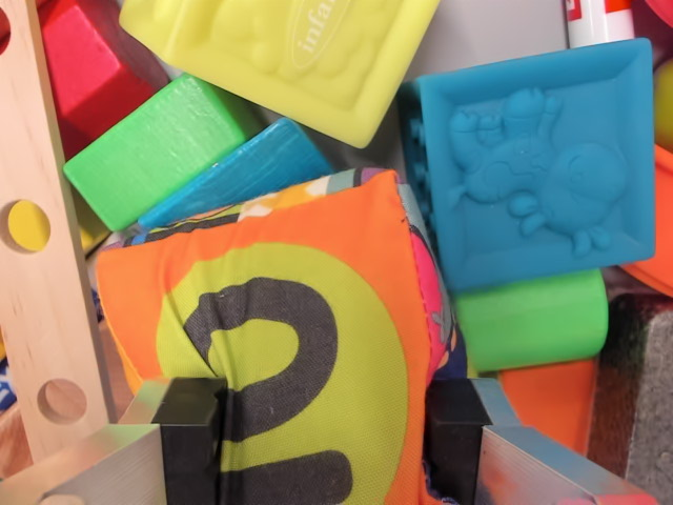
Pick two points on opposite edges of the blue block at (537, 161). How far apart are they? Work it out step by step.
Actual size ≈ 5.5 cm
Edges: (520, 59), (557, 274)
Apparent size = sqrt((557 - 520)^2 + (274 - 59)^2) = 218 px
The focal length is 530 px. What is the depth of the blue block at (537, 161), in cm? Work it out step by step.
Depth = focal length * actual size / apparent size = 530 * 5.5 / 218 = 13.4 cm
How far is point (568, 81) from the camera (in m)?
0.128
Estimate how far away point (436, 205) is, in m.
0.135
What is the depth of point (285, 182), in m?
0.130
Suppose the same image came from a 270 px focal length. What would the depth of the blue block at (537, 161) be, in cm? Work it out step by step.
Depth = focal length * actual size / apparent size = 270 * 5.5 / 218 = 6.8 cm
